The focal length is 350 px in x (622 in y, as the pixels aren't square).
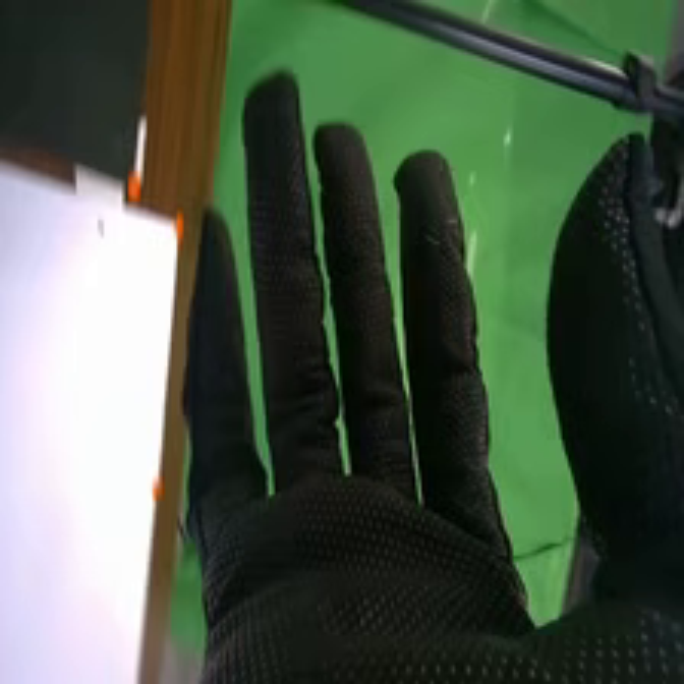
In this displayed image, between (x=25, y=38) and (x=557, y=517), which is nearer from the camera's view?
(x=25, y=38)

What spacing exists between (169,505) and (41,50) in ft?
0.891

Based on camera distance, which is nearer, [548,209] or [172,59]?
[172,59]

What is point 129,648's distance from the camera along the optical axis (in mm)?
336

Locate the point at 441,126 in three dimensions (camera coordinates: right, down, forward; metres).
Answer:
(0.293, -0.367, 1.052)

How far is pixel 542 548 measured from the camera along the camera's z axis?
1253mm

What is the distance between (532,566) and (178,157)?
1409 mm

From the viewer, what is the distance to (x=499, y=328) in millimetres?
1196

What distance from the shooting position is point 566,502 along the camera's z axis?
125.0cm

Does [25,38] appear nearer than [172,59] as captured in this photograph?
Yes

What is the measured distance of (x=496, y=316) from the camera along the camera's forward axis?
118.9 centimetres

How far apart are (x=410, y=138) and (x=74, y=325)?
1.007 m

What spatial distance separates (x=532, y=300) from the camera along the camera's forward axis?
116.7cm

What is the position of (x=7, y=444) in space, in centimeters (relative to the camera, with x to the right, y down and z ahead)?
(-19.1, 3.3, 19.3)

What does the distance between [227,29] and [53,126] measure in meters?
0.224

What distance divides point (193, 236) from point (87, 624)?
0.214m

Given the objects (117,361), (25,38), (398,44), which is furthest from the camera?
(398,44)

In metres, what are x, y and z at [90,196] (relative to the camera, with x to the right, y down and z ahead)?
(-0.170, -0.053, 0.227)

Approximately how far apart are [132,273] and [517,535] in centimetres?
132.0

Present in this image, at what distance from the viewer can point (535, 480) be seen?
48.75 inches

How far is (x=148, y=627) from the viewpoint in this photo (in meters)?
0.363

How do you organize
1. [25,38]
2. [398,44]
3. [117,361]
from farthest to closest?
[398,44]
[117,361]
[25,38]

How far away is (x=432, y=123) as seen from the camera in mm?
1057
